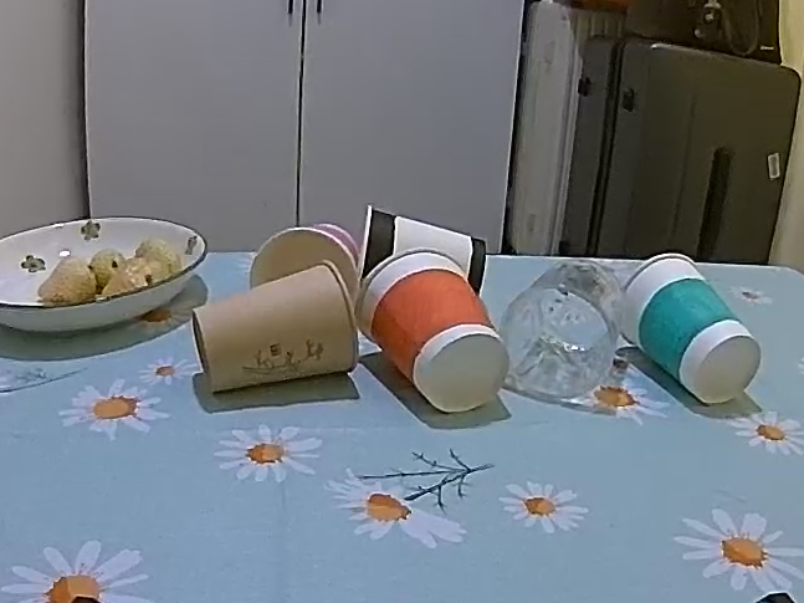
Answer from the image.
If the teal cup @ <690, 328> were nudged slightly to the left in the image, would the gap between it and the orange cup @ <433, 332> in the photo shrink?

yes

With only leftward moves allowed in the camera's view, which of the brown paper cup @ <274, 347> or the orange cup @ <433, 332> should be moved to close the gap between them?

the orange cup

Would moving the teal cup @ <690, 328> rightward in the camera view bring it horizontally closer to the brown paper cup @ <274, 347>?

no

